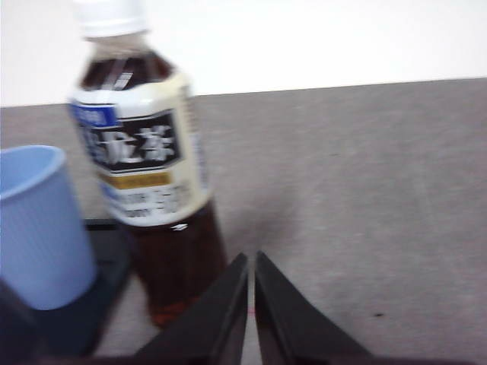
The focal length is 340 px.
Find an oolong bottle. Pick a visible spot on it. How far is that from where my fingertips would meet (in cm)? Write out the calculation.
Where the fingertips would meet: at (252, 263), depth: about 12.3 cm
Oolong bottle: at (148, 174), depth: about 17.7 cm
Forward = object depth - fingertip depth = 17.7 - 12.3 = 5.4 cm
Right of the fingertips: about -5.3 cm
Down from the fingertips: about -3.3 cm
Distance = sqrt(forward^2 + right^2 + down^2) = sqrt(5.4^2 + (-5.3)^2 + (-3.3)^2) = 8.3 cm
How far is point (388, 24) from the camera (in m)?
0.58
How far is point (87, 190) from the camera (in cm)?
40.6
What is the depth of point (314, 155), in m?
0.43
